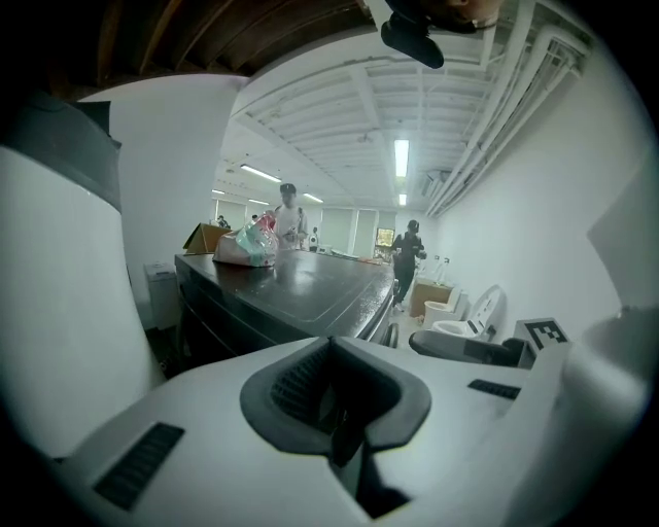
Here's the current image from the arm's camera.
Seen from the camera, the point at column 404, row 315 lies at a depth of 278.7 centimeters.
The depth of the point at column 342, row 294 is 27.1 centimeters.
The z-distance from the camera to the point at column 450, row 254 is 323.4 centimeters.
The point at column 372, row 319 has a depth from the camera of 19.2 centimeters.
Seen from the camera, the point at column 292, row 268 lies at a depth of 43.5 centimeters.
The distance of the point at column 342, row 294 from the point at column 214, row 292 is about 22.3 centimeters.
